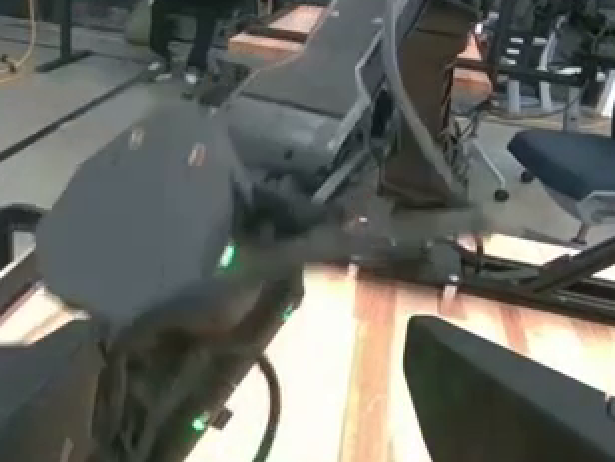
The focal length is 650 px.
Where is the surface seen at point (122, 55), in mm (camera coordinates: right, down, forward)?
(-1442, -1377, 4885)

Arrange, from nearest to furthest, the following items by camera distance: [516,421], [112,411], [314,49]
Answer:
1. [516,421]
2. [112,411]
3. [314,49]

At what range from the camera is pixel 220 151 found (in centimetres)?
21.5

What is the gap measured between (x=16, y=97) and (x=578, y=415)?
427.8 cm

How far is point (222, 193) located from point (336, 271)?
562mm

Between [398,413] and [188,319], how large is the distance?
381 mm

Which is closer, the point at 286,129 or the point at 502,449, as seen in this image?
the point at 502,449

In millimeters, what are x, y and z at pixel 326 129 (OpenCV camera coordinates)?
(7, -45, 291)

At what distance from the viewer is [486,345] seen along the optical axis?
3.85 inches

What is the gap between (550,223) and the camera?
9.142ft

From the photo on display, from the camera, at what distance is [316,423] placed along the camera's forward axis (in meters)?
0.53

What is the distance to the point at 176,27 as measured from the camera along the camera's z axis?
4189 mm

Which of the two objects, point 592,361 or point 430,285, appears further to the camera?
point 430,285

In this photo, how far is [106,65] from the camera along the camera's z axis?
4.72 metres

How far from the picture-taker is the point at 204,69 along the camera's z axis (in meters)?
4.25

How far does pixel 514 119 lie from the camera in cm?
315.9

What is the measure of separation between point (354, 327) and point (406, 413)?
0.12 m

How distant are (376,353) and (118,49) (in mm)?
4745

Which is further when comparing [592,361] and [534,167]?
[534,167]

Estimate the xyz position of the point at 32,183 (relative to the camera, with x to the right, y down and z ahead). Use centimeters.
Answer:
(-125.4, -22.1, 280.1)

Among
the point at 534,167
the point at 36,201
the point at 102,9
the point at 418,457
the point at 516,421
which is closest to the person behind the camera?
the point at 516,421

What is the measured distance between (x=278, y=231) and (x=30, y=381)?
0.598ft

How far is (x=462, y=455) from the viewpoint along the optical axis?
0.305 feet
